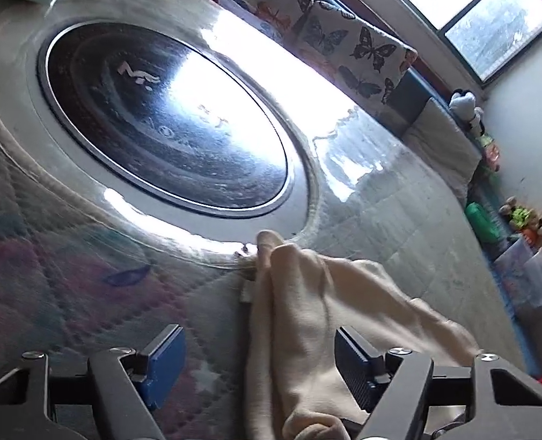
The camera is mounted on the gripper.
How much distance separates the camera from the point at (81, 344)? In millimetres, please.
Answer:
Approximately 144 millimetres
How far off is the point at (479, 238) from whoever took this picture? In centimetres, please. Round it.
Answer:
Approximately 208 centimetres
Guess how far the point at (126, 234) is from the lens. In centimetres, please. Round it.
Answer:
Approximately 20 centimetres
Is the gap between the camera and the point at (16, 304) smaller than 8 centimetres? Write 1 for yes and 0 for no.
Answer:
0
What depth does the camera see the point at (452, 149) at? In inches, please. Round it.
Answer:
Approximately 86 inches
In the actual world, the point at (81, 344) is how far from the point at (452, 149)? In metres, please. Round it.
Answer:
Approximately 2.39 metres
